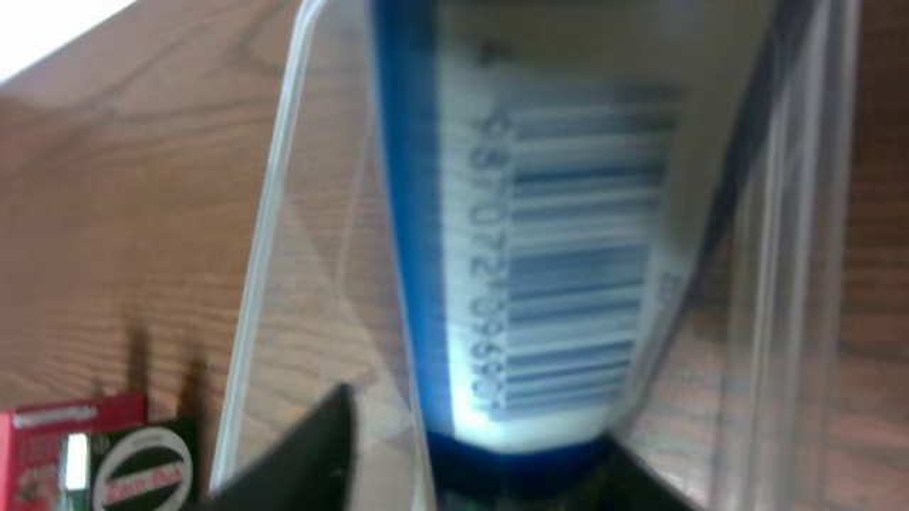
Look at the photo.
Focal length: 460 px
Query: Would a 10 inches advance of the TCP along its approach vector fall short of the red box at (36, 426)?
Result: No.
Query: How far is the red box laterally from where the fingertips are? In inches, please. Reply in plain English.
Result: Measured sideways from the fingers, the position of the red box is 9.5 inches to the left.
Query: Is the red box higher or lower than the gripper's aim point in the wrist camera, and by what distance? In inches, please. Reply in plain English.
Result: To bring the jaws onto the red box vertically in the wrist view, the gripper should travel 5.1 inches down.
